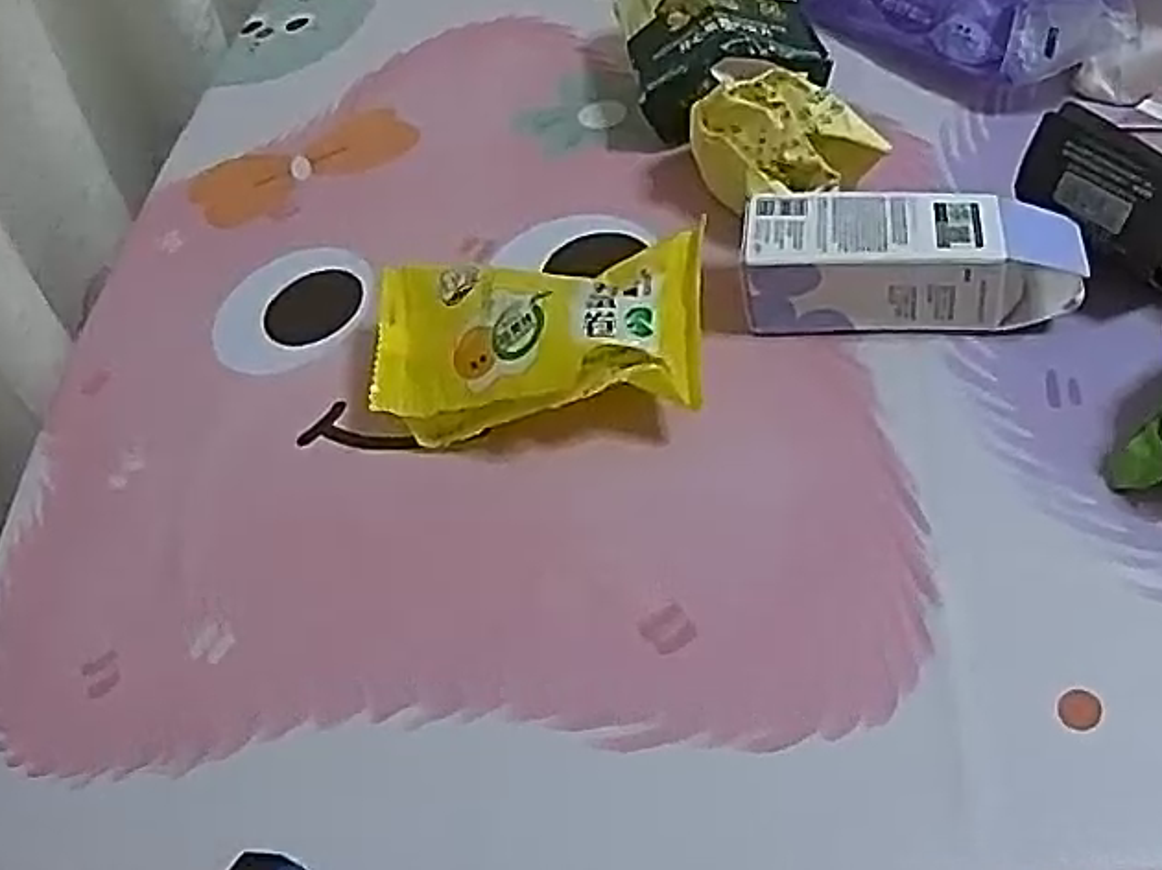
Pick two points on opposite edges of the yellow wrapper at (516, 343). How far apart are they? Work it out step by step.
Real span ≈ 11.5 cm
Endpoints: (375, 362), (699, 319)
Span in the image = sqrt((699 - 375)^2 + (362 - 319)^2) = 327 px
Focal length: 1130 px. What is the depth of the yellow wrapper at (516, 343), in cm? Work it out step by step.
Distance = focal length * real span / span in the image = 1130 * 11.5 / 327 = 39.7 cm
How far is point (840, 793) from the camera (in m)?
0.30
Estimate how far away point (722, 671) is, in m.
0.33
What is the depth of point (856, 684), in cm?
32.1
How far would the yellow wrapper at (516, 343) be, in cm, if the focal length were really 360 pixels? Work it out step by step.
Distance = focal length * real span / span in the image = 360 * 11.5 / 327 = 12.7 cm
